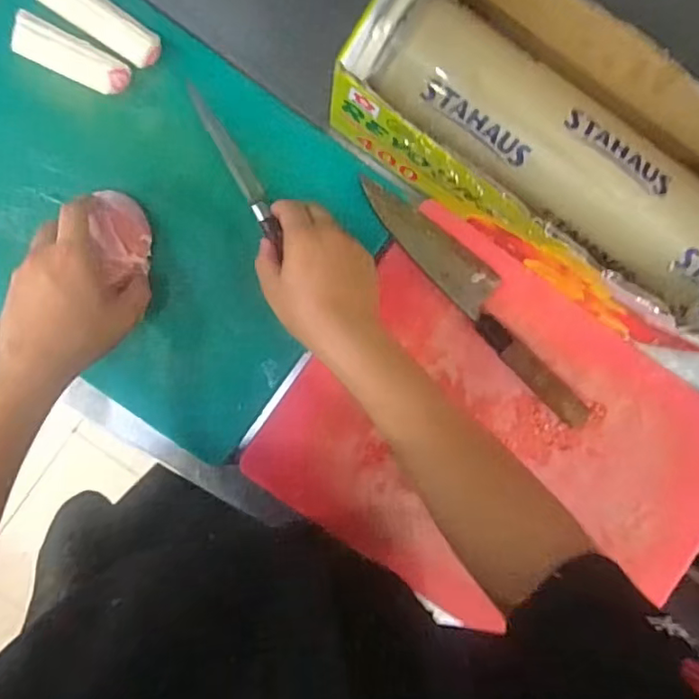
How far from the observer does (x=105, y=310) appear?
0.43m

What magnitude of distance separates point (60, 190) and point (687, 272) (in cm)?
52.7

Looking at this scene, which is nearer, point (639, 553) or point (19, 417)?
point (19, 417)

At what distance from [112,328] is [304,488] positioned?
22.4 cm

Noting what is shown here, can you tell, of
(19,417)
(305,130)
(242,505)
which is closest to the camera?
(19,417)

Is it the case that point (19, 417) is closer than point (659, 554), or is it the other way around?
point (19, 417)

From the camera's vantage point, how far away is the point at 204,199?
1.605 feet

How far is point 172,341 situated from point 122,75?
9.07 inches

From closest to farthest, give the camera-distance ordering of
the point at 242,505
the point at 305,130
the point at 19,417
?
the point at 19,417 → the point at 305,130 → the point at 242,505

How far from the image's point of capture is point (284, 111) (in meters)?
0.50

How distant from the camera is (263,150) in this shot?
496mm

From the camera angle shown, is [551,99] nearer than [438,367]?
Yes

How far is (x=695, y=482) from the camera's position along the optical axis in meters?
0.54

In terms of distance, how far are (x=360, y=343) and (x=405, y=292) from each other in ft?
0.37

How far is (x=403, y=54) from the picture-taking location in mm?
415

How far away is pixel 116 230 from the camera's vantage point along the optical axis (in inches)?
18.46

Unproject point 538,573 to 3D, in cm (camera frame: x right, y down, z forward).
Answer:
(12.1, 14.2, 38.5)

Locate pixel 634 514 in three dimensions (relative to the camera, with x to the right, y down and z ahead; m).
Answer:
(0.258, 0.147, 0.538)

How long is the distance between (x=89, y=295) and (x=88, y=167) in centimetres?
14.7

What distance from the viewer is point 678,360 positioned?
588mm

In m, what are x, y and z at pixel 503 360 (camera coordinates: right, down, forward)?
(0.136, 0.008, 0.517)

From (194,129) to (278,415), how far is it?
26.4 cm

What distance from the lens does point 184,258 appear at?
49.7 cm
